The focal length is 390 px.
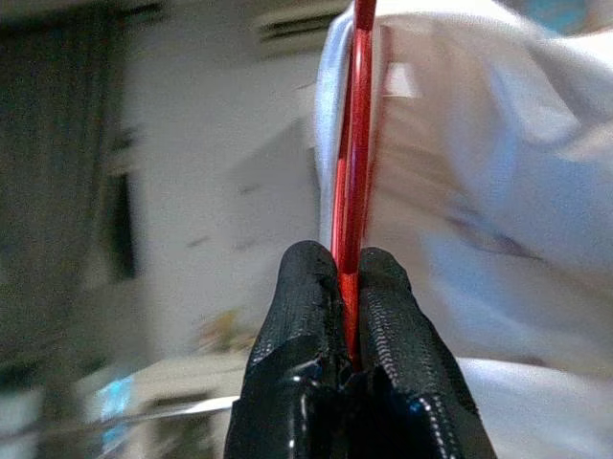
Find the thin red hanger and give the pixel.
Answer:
(357, 143)

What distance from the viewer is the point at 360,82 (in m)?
0.08

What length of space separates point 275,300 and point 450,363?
0.03m

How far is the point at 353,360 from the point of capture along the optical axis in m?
0.07

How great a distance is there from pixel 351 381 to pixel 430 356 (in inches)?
0.53

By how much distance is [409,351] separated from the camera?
6.2 centimetres

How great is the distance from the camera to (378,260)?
8.8 cm

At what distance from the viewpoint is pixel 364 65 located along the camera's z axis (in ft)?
0.28

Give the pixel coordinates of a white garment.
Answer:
(478, 202)

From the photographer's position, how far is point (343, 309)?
0.231ft

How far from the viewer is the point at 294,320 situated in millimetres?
64

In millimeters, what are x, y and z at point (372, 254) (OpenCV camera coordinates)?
(15, 7, 90)

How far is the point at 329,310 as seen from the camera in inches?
2.60

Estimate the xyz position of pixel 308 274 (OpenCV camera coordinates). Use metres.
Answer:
(0.000, 0.010, 0.074)
